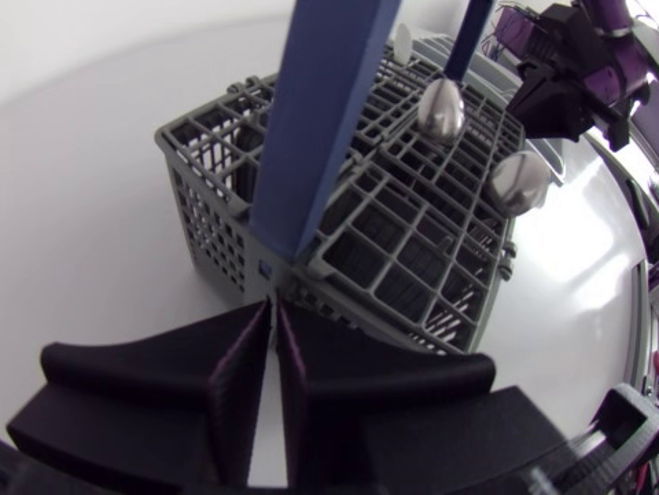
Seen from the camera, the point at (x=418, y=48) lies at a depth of 46 centimetres.
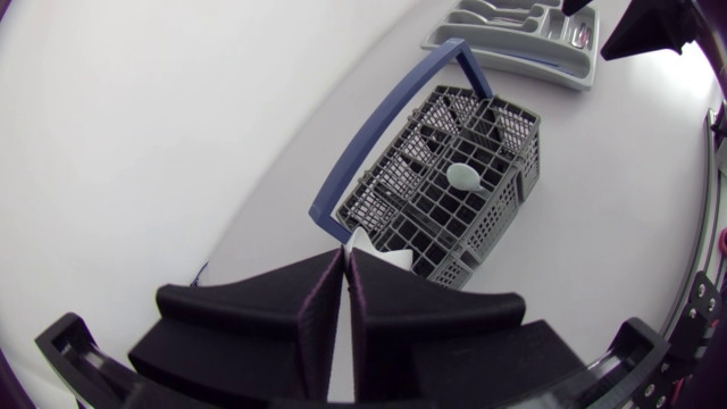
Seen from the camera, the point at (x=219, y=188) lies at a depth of 68 centimetres.
